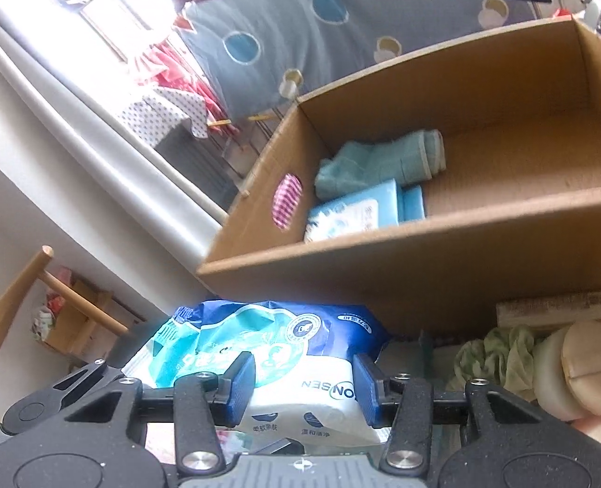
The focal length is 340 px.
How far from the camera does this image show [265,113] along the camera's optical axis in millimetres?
1962

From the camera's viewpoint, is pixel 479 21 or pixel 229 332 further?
pixel 479 21

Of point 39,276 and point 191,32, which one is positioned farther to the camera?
point 191,32

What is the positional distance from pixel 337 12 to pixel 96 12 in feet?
5.29

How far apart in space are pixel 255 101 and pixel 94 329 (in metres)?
1.46

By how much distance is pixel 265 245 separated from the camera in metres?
0.35

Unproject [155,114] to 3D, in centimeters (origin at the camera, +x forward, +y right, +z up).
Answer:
(133.8, -61.3, 56.1)

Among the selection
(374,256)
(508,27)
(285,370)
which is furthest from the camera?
(508,27)

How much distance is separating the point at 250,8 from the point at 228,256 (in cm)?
169.0

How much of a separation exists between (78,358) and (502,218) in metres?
1.42

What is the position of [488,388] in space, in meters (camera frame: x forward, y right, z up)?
(0.080, 0.052, -0.038)

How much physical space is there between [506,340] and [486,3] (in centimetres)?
166.7

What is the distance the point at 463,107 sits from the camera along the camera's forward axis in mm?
359

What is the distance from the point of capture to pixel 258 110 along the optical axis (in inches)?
76.52

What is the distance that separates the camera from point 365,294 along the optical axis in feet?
0.76

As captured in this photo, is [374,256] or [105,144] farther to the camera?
[105,144]

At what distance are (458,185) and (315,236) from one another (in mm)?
164

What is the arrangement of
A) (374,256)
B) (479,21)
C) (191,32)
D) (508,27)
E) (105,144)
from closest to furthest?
(374,256)
(508,27)
(105,144)
(479,21)
(191,32)

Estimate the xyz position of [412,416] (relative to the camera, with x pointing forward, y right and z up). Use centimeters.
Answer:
(7.2, 2.6, -4.0)

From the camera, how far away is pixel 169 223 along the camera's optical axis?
1.14 meters

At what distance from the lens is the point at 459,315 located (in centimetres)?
21.9

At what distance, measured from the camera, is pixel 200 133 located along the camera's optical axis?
1569 millimetres

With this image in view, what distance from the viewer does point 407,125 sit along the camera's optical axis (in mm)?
406
